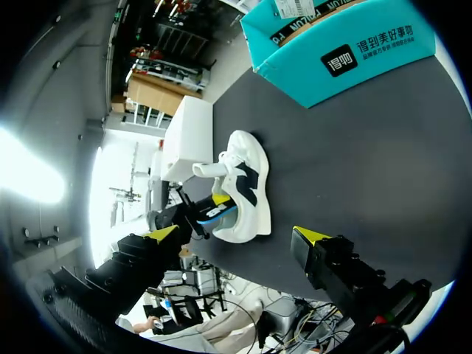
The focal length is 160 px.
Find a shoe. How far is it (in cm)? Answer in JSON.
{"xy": [240, 173], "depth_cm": 34.3}
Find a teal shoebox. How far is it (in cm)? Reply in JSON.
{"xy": [317, 75], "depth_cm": 19.9}
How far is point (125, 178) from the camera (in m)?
3.794
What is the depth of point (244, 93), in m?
0.493
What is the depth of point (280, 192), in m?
0.337
